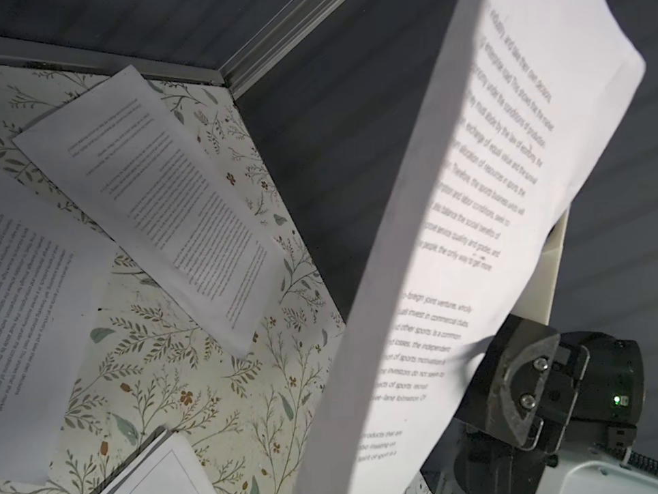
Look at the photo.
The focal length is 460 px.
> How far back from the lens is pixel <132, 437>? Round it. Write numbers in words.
Thirty-seven centimetres.
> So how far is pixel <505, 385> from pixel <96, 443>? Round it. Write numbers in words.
Thirty centimetres.
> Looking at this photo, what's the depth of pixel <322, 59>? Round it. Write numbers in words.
Seventy-three centimetres.
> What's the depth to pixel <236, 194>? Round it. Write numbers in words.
Sixty-three centimetres.
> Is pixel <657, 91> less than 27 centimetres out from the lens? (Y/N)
N.
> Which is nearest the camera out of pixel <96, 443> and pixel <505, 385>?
Pixel <505, 385>.
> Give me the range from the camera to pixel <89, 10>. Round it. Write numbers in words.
Forty-nine centimetres.
